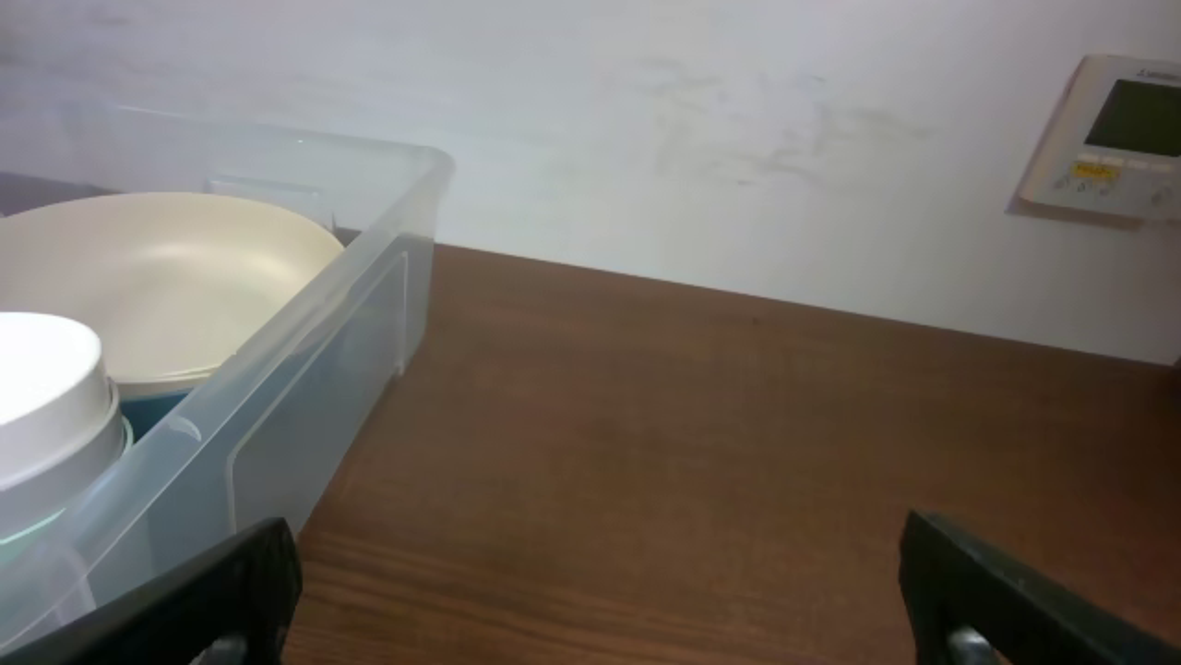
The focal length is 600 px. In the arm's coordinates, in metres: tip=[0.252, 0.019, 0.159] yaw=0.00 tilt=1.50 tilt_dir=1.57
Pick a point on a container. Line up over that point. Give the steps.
Container: pixel (235, 460)
Going straight down, the gripper lands: below the image
Offset right in the image ≈ -0.111 m
Offset up in the image ≈ 0.087 m
Image right, in the arm's axes = (cos(yaw), sin(yaw)) = (cos(0.00), sin(0.00)) = (1.000, 0.000)
Image up, in the arm's axes = (-sin(yaw), cos(yaw)) = (0.000, 1.000)
Move = offset right * image right + offset up * image up = -0.111 * (1.000, 0.000) + 0.087 * (0.000, 1.000) = (-0.111, 0.087) m
Goal = tip + move = (0.252, 0.019) + (-0.111, 0.087) = (0.141, 0.106) m
Distance to move = sqrt((-0.111)^2 + 0.087^2) = 0.141 m
Lined up already (within 0.02 m)? 0.141 >= 0.02, so no
